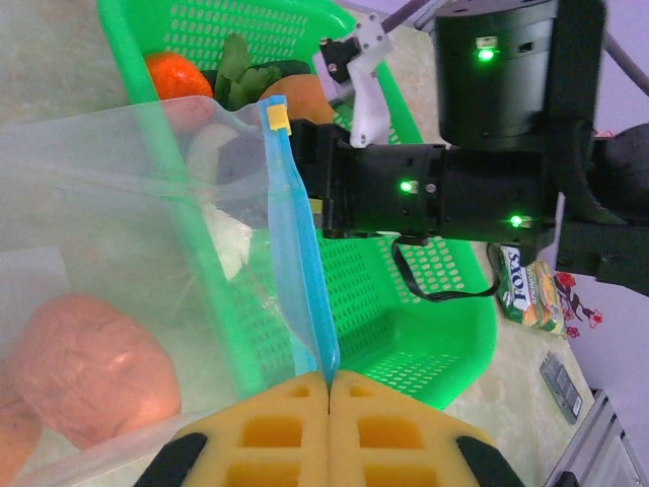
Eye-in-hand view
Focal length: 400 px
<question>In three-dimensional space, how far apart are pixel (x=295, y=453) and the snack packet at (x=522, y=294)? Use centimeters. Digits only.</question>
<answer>59.6</answer>
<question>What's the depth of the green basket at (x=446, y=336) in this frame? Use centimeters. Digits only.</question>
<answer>37.4</answer>
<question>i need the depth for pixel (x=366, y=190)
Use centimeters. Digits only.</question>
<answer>23.5</answer>
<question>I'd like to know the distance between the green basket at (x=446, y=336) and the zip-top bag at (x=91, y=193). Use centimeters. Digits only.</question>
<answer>32.0</answer>
